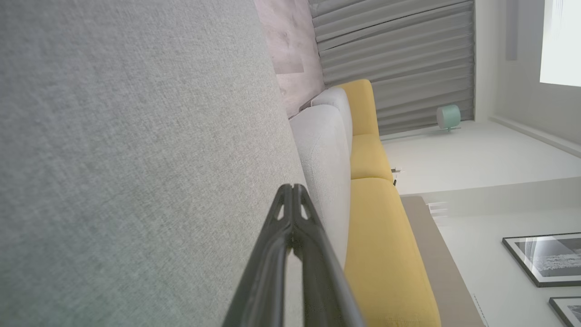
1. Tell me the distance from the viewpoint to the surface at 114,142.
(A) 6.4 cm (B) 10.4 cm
(B) 10.4 cm
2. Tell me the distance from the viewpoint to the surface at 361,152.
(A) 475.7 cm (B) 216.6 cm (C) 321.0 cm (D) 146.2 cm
(B) 216.6 cm
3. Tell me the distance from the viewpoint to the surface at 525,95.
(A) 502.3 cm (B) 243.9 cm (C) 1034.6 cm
(B) 243.9 cm
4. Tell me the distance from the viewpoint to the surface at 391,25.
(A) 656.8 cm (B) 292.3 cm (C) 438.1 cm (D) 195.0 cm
(B) 292.3 cm
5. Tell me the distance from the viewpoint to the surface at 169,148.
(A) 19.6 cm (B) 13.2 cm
(B) 13.2 cm
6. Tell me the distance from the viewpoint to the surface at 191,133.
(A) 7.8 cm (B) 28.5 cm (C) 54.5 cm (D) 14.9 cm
(D) 14.9 cm
